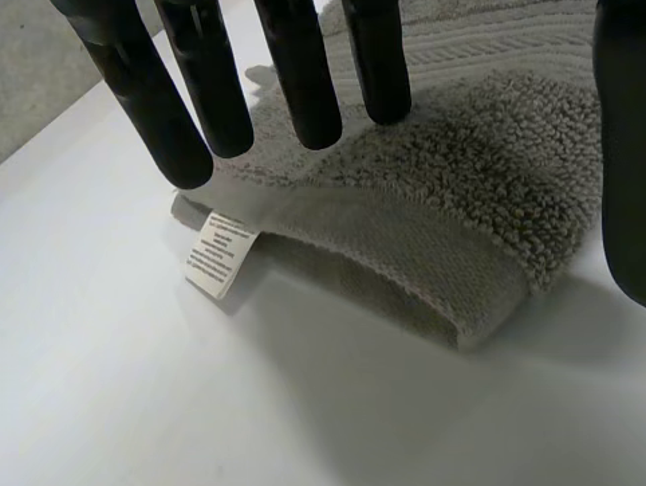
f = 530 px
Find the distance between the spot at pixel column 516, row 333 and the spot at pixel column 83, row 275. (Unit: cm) 28.3 centimeters
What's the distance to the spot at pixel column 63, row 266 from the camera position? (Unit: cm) 38.2 centimeters
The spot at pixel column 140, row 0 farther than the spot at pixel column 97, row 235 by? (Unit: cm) 23.5 centimeters
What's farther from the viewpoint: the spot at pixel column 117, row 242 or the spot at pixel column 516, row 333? the spot at pixel column 117, row 242
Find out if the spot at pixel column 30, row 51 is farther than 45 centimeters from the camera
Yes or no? yes
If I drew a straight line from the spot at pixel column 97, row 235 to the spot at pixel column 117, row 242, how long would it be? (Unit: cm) 2.5 centimeters
